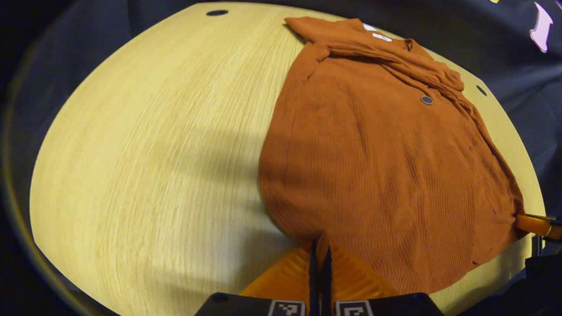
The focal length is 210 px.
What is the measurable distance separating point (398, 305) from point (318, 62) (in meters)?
0.31

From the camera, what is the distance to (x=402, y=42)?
1.276 ft

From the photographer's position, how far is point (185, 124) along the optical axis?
0.19 m

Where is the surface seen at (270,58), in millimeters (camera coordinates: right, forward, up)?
(-21, 267, 161)

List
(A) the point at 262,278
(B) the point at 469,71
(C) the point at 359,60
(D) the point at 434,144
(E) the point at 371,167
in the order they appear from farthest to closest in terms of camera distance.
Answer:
(B) the point at 469,71
(C) the point at 359,60
(D) the point at 434,144
(E) the point at 371,167
(A) the point at 262,278

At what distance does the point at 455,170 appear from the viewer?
0.19 meters

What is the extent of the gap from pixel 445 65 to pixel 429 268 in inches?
19.66

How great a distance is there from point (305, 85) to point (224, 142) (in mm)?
126

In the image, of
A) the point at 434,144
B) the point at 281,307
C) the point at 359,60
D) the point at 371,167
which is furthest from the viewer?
the point at 359,60

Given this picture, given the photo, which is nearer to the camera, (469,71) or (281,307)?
(281,307)

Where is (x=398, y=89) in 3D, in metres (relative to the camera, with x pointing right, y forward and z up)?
(0.174, 0.264, 0.122)

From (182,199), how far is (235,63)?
207 mm

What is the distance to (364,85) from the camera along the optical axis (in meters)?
0.25

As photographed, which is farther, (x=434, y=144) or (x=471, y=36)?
(x=471, y=36)

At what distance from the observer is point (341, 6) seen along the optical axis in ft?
1.32

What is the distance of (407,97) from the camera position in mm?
256

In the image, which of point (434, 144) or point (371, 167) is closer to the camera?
point (371, 167)

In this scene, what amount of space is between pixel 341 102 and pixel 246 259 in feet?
0.69

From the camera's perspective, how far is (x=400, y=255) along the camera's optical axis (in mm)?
135

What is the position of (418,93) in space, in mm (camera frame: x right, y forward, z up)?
(220, 271, 126)

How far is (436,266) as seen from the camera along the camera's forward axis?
0.422 feet

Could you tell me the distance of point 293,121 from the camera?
0.671 feet

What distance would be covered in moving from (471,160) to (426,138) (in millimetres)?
93
